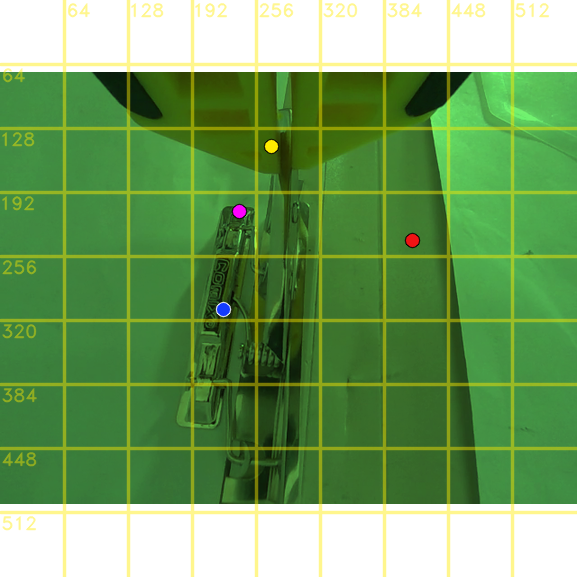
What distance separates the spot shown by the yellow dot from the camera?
7.5 centimetres.
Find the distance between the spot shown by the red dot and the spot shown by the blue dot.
6.3 centimetres.
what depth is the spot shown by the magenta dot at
11.6 centimetres.
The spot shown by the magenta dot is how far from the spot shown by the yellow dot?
4.3 centimetres.
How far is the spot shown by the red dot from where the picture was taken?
11.3 centimetres.
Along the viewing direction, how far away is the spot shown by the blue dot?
9.7 centimetres.
